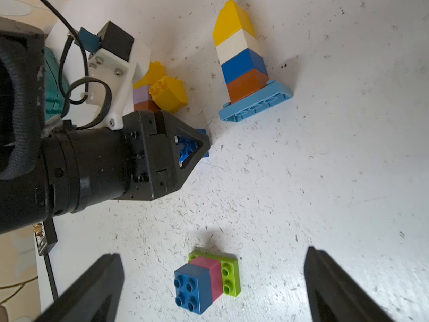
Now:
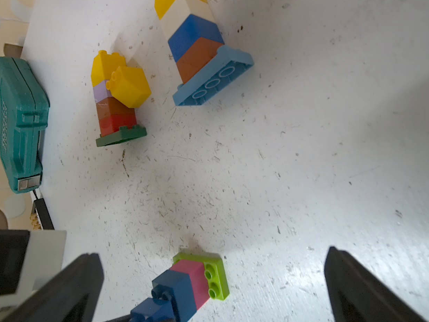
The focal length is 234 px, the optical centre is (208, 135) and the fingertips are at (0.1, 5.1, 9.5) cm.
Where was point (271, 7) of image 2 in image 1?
[314, 54]
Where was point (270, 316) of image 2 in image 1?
[278, 314]
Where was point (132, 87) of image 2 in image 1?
[173, 95]
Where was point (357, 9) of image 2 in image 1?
[386, 72]
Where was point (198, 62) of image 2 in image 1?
[249, 88]
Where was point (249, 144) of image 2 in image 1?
[278, 162]
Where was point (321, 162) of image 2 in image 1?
[342, 186]
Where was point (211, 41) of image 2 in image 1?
[260, 72]
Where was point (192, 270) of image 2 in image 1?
[211, 265]
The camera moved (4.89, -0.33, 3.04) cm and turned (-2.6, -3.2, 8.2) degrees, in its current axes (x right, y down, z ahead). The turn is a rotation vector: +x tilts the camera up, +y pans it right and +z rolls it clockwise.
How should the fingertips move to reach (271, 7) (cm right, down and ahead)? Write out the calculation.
In image 1: (314, 54)
Lens distortion: small
Without the rotation = (314, 54) rotated by (2.6, 3.2, -8.2) degrees = (318, 24)
Shift in x = 318 - 271 = 47 px
Pixels from centre = 318 - 208 = 110 px
Depth = (focal length · move right - pixels from centre · move ahead) / shift = (234 · 4.89 - 110 · 3.04) / 47 = (1144.26 - 334.4) / 47 = 809.86 / 47 = 17.2 cm
Right of the camera ≈ 4.5 cm
Down from the camera ≈ -8.8 cm
Offset = (right, down, depth) - fingertips = (4.5, -8.8, 17.2) - (0.1, 5.1, 9.5) = (4.4, -13.9, 7.7) cm
Between the fingers? no
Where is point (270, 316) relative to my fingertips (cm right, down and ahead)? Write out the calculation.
In image 1: (278, 314)
Lens distortion: small
Without the rotation = (278, 314) rotated by (2.6, 3.2, -8.2) degrees = (314, 289)
Shift in x = 314 - 270 = 44 px
Pixels from centre = 314 - 208 = 106 px
Depth = (focal length · move right - pixels from centre · move ahead) / shift = (234 · 4.89 - 106 · 3.04) / 44 = (1144.26 - 322.24) / 44 = 822.02 / 44 = 18.7 cm
Right of the camera ≈ 4.9 cm
Down from the camera ≈ 13.6 cm
Offset = (right, down, depth) - fingertips = (4.9, 13.6, 18.7) - (0.1, 5.1, 9.5) = (4.8, 8.5, 9.2) cm
Between the fingers? no
